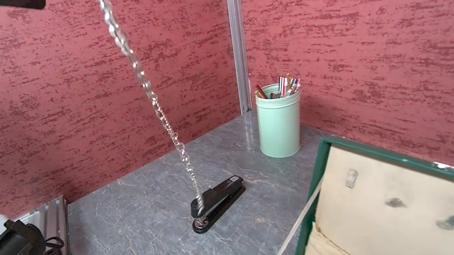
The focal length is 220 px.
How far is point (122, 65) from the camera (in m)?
0.662
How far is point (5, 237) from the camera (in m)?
0.338
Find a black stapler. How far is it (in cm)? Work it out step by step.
Pixel: (218, 197)
Edge pixels: (192, 223), (237, 175)
Apparent size = sqrt((237 - 192)**2 + (223 - 175)**2) = 66 px
True size ~ 13.9 cm
Distance = focal length * true size / apparent size = 220 * 13.9 / 66 = 46.3 cm
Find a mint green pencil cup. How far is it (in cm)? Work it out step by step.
Pixel: (278, 111)
Edge pixels: (278, 98), (284, 157)
Apparent size = sqrt((284 - 278)**2 + (157 - 98)**2) = 59 px
True size ~ 15.2 cm
Distance = focal length * true size / apparent size = 220 * 15.2 / 59 = 56.7 cm
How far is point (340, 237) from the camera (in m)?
0.285
